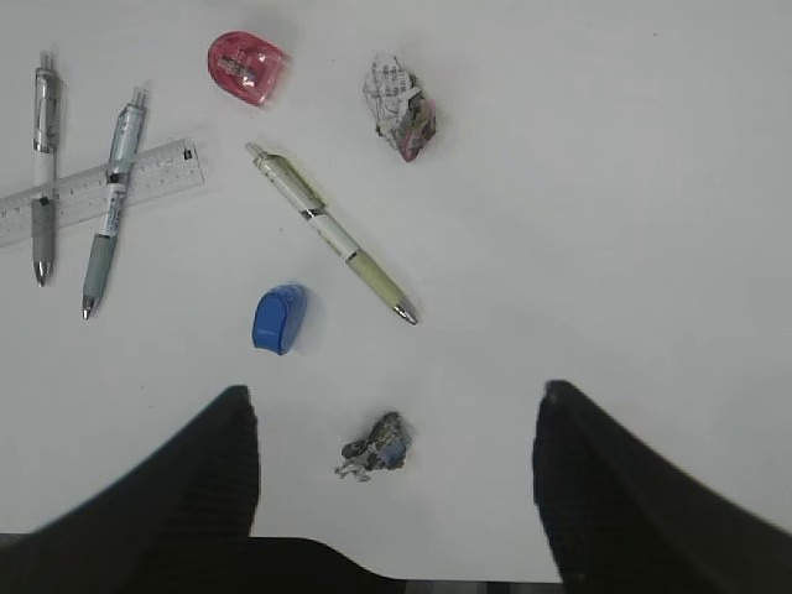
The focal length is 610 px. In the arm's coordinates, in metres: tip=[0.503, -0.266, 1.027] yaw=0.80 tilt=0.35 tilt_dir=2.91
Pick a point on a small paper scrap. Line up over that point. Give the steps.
Small paper scrap: pixel (402, 111)
Going straight down, the gripper lands at: (460, 267)
Gap right in the image ≈ -0.034 m
Gap up in the image ≈ 0.090 m
Image right, in the arm's axes = (cos(yaw), sin(yaw)) = (cos(0.80), sin(0.80)) = (0.697, 0.717)
Image up, in the arm's axes = (-sin(yaw), cos(yaw)) = (-0.717, 0.697)
Move = gap right · image right + gap up · image up = -0.034 · (0.697, 0.717) + 0.090 · (-0.717, 0.697) = (-0.088, 0.038) m
Target = tip + move = (0.503, -0.266) + (-0.088, 0.038) = (0.415, -0.228) m
Distance to move = √((-0.088)² + 0.038²) = 0.096 m
Lined up before the move (within 0.02 m)? 0.096 ≥ 0.02, so no
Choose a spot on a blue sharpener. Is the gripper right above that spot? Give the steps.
Blue sharpener: pixel (281, 308)
Going straight down, the gripper lands at: (460, 267)
Gap right in the image ≈ -0.097 m
Gap up in the image ≈ -0.022 m
Image right, in the arm's axes = (cos(yaw), sin(yaw)) = (cos(0.80), sin(0.80)) = (0.697, 0.717)
Image up, in the arm's axes = (-sin(yaw), cos(yaw)) = (-0.717, 0.697)
Move = gap right · image right + gap up · image up = -0.097 · (0.697, 0.717) + (-0.022) · (-0.717, 0.697) = (-0.052, -0.085) m
Target = tip + move = (0.503, -0.266) + (-0.052, -0.085) = (0.451, -0.351) m
Distance to move = √((-0.052)² + (-0.085)²) = 0.100 m
Lined up (within 0.02 m)? 0.100 ≥ 0.02, so no
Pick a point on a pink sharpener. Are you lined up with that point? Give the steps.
Pink sharpener: pixel (245, 64)
Going straight down, the gripper lands at: (460, 267)
Gap right in the image ≈ -0.128 m
Gap up in the image ≈ 0.117 m
Image right, in the arm's axes = (cos(yaw), sin(yaw)) = (cos(0.80), sin(0.80)) = (0.697, 0.717)
Image up, in the arm's axes = (-sin(yaw), cos(yaw)) = (-0.717, 0.697)
Move = gap right · image right + gap up · image up = -0.128 · (0.697, 0.717) + 0.117 · (-0.717, 0.697) = (-0.173, -0.010) m
Target = tip + move = (0.503, -0.266) + (-0.173, -0.010) = (0.330, -0.276) m
Distance to move = √((-0.173)² + (-0.010)²) = 0.173 m
Lined up (within 0.02 m)? 0.173 ≥ 0.02, so no
